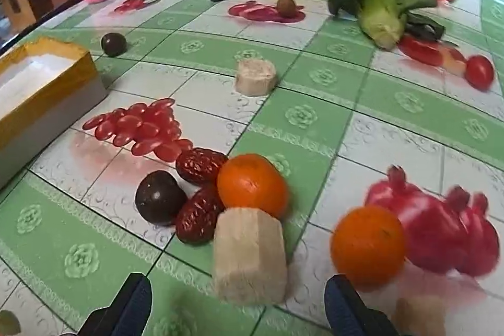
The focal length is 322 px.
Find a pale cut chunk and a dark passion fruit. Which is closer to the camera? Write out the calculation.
Pale cut chunk: pixel (251, 257), depth ≈ 11.9 cm
Dark passion fruit: pixel (160, 197), depth ≈ 15.3 cm
Comparison: 11.9 < 15.3
Closer: pale cut chunk
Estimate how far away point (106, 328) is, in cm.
8.2
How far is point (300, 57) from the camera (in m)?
0.247
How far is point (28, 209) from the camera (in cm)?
18.2
